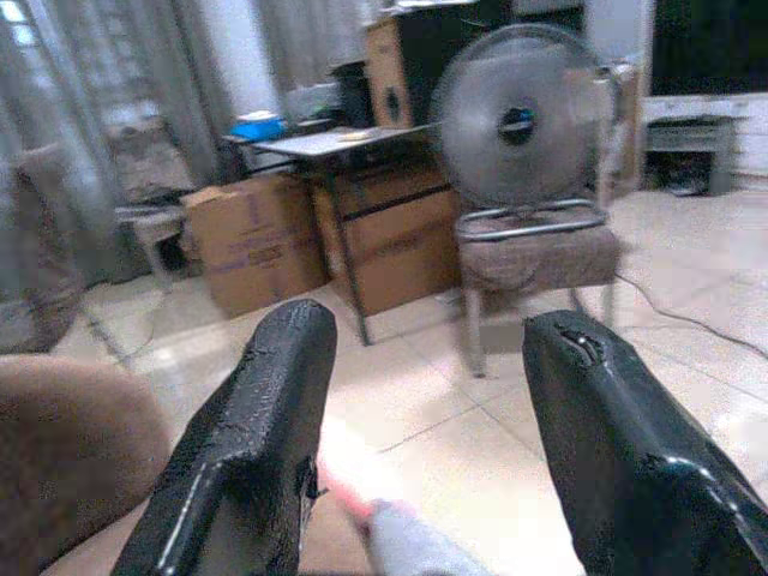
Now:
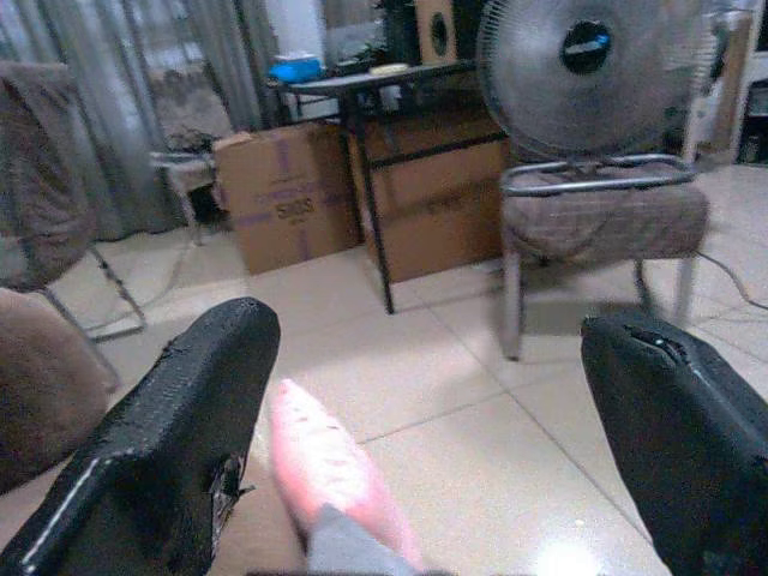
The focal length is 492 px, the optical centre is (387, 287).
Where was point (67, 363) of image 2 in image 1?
[142, 417]
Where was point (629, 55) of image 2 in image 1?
[550, 131]
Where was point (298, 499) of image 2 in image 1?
[351, 501]
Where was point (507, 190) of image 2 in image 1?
[463, 236]
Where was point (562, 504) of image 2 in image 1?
[533, 489]
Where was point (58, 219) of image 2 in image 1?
[62, 285]
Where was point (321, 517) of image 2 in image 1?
[376, 511]
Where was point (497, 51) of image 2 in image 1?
[447, 126]
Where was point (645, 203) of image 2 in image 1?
[571, 244]
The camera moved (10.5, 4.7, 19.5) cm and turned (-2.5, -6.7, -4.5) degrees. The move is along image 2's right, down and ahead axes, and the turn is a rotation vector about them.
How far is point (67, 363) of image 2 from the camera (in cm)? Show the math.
In image 1: (142, 417)
Lens distortion: small
Without the rotation = (142, 417) rotated by (2.5, 6.7, 4.5) degrees = (204, 372)
Shift in x = 204 - 67 = 137 px
Pixels from centre = 204 - 387 = -183 px
Depth = (focal length * move right - pixels from centre * move ahead) / shift = (492 * 10.5 - (-183) * 19.5) / 137 = (5166 - (-3568.5)) / 137 = 8734.5 / 137 = 63.8 cm
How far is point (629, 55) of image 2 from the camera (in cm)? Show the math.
In image 1: (550, 131)
Lens distortion: small
Without the rotation = (550, 131) rotated by (2.5, 6.7, 4.5) degrees = (633, 115)
Shift in y = 115 - 55 = 60 px
Pixels from centre = 115 - 287 = -172 px
Depth = (focal length * move down - pixels from centre * move ahead) / shift = (492 * 4.7 - (-172) * 19.5) / 60 = (2312.4 - (-3354)) / 60 = 5666.4 / 60 = 94.4 cm
